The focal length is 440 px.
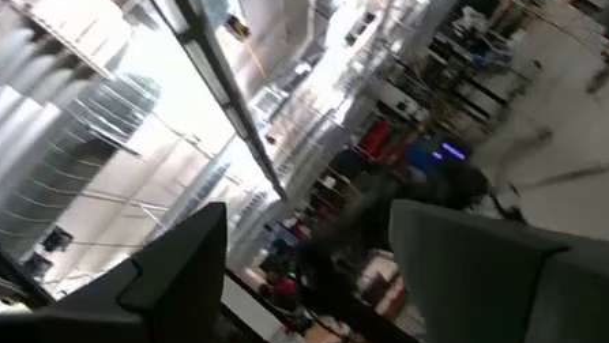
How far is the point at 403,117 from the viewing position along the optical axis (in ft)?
18.577

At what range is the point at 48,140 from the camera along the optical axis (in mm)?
2387

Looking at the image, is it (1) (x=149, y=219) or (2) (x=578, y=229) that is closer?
(2) (x=578, y=229)

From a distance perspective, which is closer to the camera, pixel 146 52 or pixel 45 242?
pixel 146 52

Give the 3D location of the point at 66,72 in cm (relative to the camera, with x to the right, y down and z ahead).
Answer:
(-117.4, -48.5, 206.6)

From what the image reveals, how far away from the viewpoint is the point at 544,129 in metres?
4.468

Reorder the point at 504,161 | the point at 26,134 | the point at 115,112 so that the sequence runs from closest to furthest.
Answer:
the point at 26,134
the point at 115,112
the point at 504,161

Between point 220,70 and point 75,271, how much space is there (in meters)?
2.831

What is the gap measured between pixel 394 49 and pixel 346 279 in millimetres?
5126

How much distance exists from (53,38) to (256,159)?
332.5 centimetres

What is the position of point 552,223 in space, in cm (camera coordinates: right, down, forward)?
(169.2, 35.3, 317.8)

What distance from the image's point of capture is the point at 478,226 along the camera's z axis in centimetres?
7.9

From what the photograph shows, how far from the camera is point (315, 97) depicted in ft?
18.294

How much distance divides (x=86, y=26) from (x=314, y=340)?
6.759ft

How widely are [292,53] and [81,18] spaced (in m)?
3.801

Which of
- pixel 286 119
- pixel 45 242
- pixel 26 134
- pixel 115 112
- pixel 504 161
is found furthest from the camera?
pixel 286 119

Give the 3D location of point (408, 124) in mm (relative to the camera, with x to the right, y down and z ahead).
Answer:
(1290, -600, 5653)

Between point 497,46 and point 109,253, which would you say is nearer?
point 109,253

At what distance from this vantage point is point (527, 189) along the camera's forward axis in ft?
12.802

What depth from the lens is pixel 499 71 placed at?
5.892 m

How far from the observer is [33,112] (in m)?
2.057

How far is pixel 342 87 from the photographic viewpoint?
558.3 centimetres

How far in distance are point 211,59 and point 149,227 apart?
3.167m
